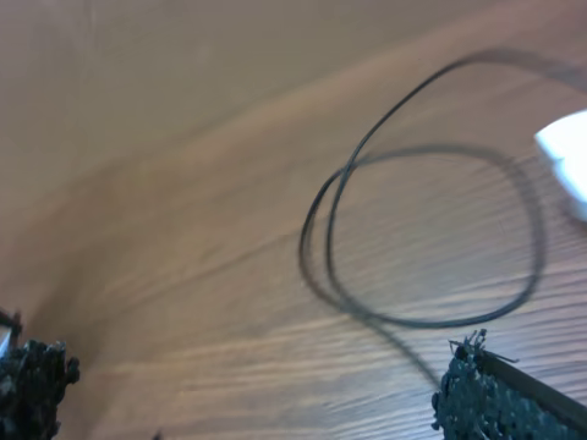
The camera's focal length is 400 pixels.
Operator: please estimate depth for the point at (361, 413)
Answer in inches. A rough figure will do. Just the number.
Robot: 13
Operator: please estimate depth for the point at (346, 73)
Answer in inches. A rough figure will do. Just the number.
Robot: 23
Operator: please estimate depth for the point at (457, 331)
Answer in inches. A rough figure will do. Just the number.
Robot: 13
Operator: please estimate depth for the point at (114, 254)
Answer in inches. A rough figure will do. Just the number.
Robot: 22
